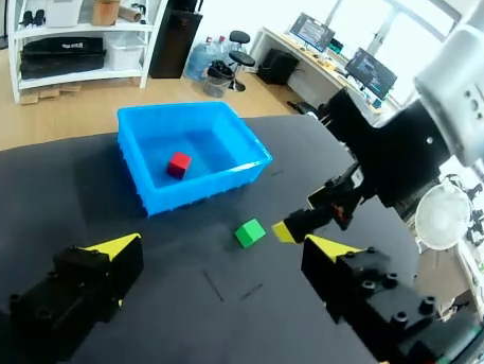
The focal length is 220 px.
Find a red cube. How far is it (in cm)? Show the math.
Position in the image: (178, 165)
Endpoints: (172, 177), (184, 154)
Span in pixels = sqrt((184 - 172)^2 + (177 - 154)^2) = 26 px
Actual span: about 4.2 cm
Depth = focal length * actual span / span in pixels = 220 * 4.2 / 26 = 35.5 cm
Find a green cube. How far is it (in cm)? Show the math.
Position in the image: (249, 234)
Endpoints: (237, 241), (261, 225)
Span in pixels = sqrt((261 - 237)^2 + (241 - 225)^2) = 29 px
Actual span: about 4.4 cm
Depth = focal length * actual span / span in pixels = 220 * 4.4 / 29 = 33.4 cm
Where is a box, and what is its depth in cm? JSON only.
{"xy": [191, 194], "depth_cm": 31.5}
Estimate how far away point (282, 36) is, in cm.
238.8
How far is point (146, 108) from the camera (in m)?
0.347
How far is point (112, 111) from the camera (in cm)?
144.0
